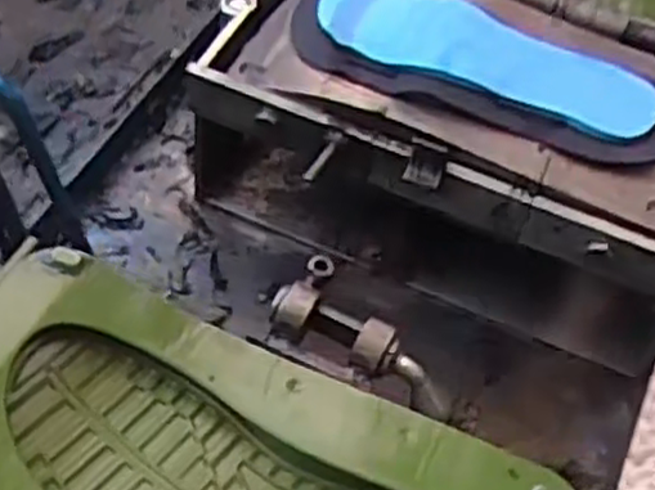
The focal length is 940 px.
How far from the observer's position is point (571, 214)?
2.096 feet

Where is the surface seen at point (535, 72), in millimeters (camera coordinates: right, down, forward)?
(142, -116, 665)

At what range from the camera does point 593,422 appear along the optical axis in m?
0.727

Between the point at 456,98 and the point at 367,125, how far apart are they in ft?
0.205

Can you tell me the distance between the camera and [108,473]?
50.2 cm

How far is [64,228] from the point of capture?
0.641 m

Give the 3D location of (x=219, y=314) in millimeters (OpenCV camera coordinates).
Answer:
(-87, 56, 750)

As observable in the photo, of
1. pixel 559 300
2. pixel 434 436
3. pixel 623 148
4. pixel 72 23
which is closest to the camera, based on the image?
pixel 434 436

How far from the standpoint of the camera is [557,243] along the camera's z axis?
652 millimetres

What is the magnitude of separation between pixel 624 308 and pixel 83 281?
43.0cm

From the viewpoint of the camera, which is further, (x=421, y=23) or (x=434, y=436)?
(x=421, y=23)

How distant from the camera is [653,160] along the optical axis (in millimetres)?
666

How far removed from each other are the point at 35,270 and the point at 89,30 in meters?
0.617

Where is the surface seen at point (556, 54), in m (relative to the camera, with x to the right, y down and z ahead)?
(0.161, -0.133, 0.689)

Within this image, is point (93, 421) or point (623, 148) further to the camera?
point (623, 148)

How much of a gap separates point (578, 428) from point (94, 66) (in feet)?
2.142

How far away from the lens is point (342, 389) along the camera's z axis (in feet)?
1.723

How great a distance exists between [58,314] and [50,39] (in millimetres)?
653

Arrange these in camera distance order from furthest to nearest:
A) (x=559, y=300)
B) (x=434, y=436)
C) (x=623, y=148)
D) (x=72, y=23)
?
(x=72, y=23)
(x=559, y=300)
(x=623, y=148)
(x=434, y=436)

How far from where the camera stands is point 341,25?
68.6 centimetres

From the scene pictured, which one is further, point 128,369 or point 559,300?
point 559,300

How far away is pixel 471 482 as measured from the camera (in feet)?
1.621

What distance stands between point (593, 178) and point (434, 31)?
149 mm
